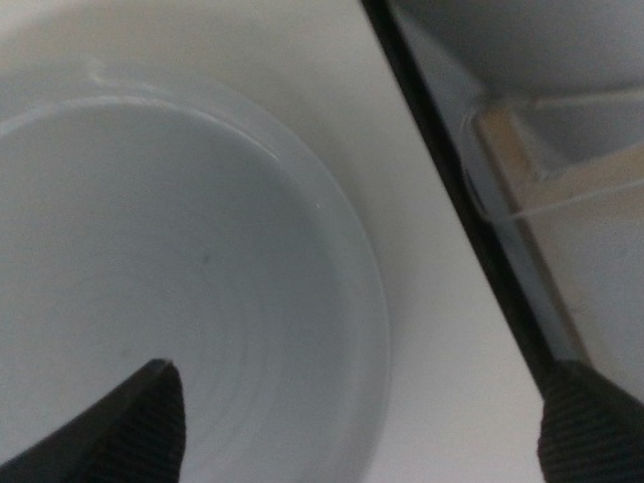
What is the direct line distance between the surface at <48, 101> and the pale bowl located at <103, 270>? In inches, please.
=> I'd say 2.3 inches.
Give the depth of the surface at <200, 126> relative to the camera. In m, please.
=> 0.201 meters or so.
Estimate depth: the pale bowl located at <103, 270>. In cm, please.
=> It's 20.7 centimeters away.
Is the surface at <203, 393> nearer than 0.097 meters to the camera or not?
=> No
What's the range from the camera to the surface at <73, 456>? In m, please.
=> Maybe 0.080 meters.
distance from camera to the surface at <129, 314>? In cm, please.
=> Roughly 20.7 centimeters.
